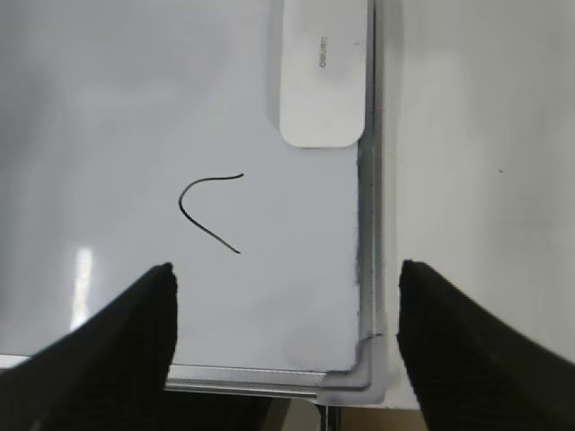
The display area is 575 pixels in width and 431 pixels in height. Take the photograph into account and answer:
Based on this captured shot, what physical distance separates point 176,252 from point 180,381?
3.83 inches

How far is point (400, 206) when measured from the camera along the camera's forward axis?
0.341 meters

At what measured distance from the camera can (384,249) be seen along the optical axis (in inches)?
13.36

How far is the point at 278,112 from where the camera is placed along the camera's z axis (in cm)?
35.4

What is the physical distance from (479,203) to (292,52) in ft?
0.594

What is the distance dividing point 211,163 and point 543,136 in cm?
25.4

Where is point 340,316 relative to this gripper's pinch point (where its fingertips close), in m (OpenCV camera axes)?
(0.038, 0.062, 0.206)

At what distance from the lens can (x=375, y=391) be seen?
1.029 ft

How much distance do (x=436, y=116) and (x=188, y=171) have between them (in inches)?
7.93

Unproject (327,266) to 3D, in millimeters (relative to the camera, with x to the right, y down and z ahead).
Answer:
(29, 51, 335)

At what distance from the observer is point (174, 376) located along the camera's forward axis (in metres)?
0.341

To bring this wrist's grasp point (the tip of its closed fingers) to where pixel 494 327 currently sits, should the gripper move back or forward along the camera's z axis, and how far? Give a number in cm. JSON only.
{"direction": "back", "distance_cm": 3.6}

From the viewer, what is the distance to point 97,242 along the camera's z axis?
36.4 cm

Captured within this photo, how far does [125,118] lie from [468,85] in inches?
10.98

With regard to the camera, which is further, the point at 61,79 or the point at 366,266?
the point at 61,79

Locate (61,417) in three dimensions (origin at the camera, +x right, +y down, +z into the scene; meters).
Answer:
(-0.032, 0.031, 0.063)

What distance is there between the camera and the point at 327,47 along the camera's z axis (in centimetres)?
32.7

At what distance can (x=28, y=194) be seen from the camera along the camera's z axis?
0.379 metres

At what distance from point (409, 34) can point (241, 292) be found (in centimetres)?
24.2

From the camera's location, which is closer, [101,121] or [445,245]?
[445,245]

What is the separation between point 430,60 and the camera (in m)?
0.348

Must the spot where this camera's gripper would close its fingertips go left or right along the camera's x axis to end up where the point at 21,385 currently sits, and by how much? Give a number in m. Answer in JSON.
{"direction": "left", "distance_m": 0.040}

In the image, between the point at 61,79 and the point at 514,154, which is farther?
the point at 61,79

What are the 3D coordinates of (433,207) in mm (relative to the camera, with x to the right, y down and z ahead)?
(110, 7, 338)

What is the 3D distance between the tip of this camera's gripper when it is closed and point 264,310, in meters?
0.225
